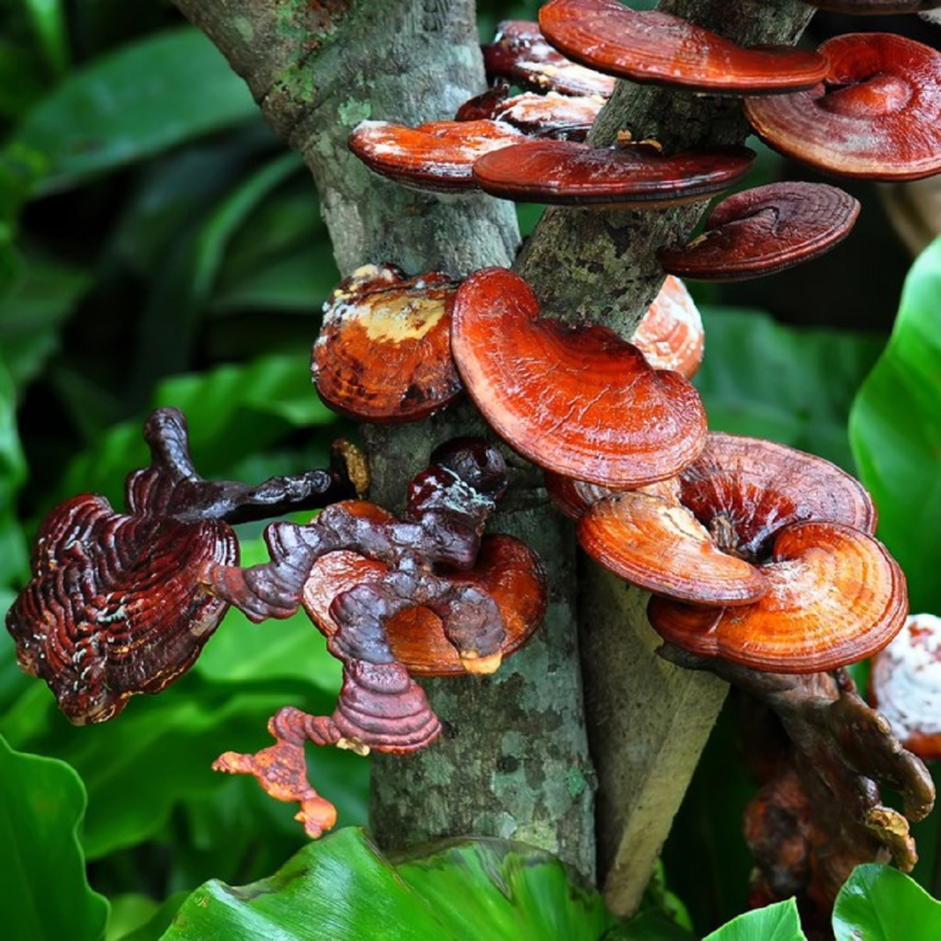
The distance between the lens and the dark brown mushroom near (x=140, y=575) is 80 cm.
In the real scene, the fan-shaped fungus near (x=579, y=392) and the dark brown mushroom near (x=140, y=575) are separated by 21 cm, point to point.
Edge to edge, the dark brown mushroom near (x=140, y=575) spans 9 cm.
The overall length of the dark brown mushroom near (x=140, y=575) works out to 15 cm.
